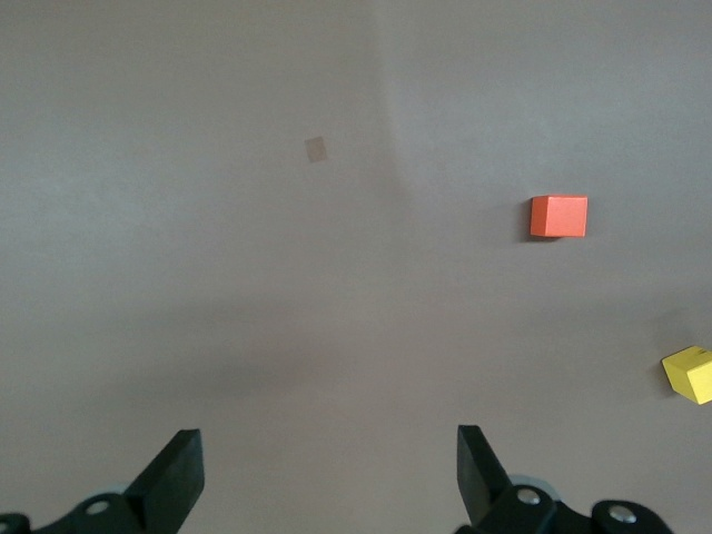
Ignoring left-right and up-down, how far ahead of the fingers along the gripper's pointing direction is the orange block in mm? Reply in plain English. I'd say 358 mm.
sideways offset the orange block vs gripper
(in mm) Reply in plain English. Something like 246 mm right.
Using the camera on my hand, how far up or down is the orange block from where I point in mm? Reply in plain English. Looks like 100 mm up.
